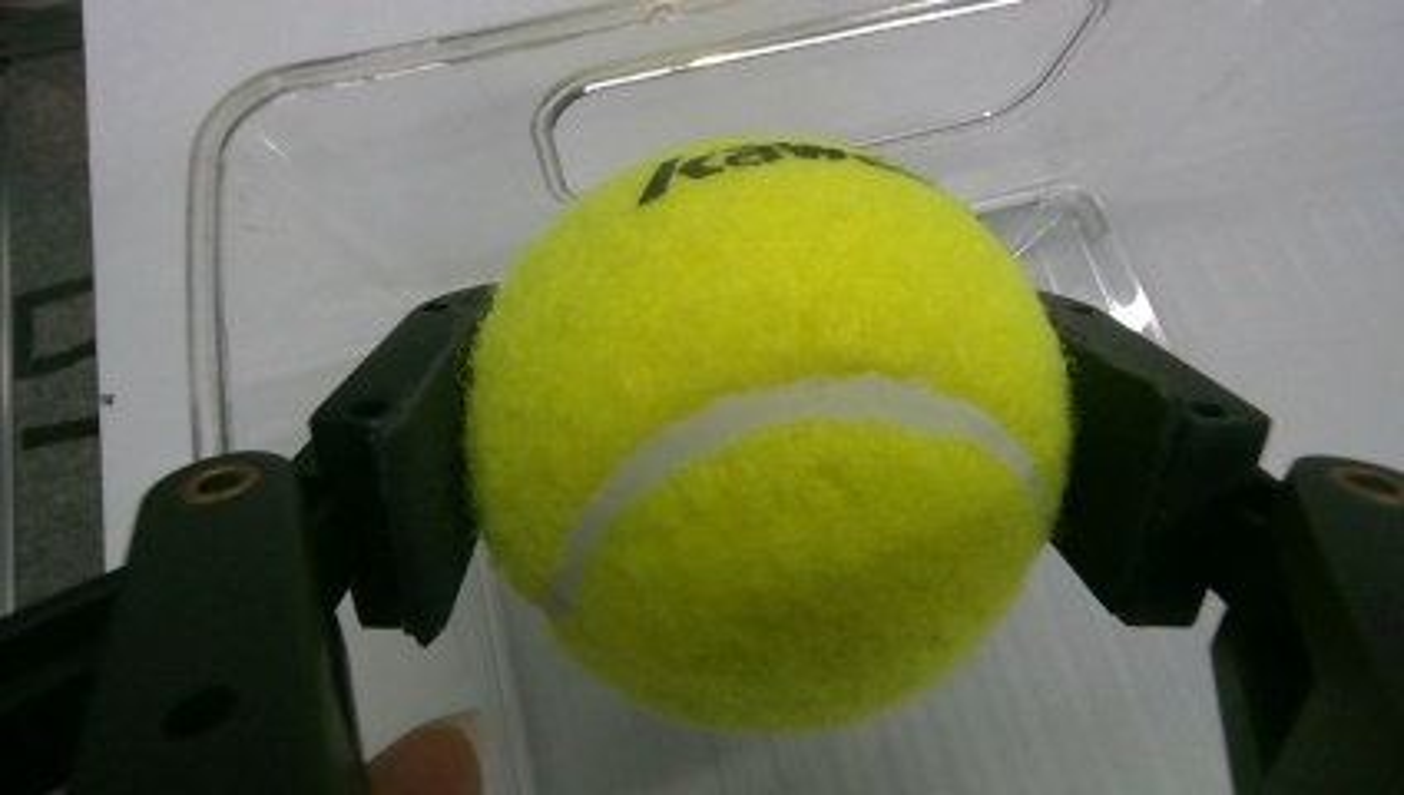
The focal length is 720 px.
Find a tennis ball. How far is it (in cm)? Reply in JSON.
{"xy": [766, 395], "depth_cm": 6.7}
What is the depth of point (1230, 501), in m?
0.077
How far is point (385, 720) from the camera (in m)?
0.126
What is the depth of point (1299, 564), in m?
0.065
